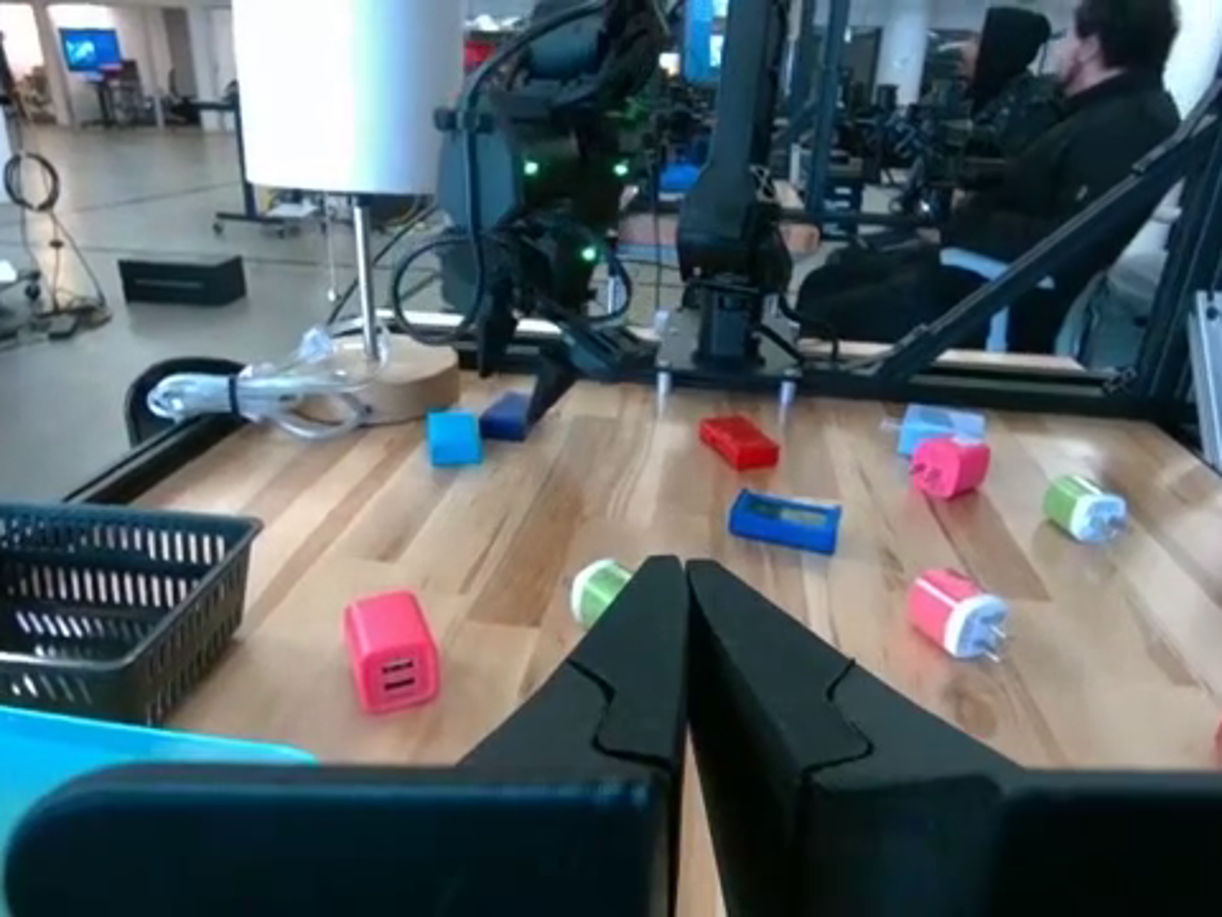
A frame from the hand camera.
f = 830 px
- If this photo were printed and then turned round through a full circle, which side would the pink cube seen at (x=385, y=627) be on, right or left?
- Left
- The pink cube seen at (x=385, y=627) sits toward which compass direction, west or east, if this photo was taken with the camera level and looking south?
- East
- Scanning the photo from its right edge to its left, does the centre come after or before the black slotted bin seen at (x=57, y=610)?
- Before
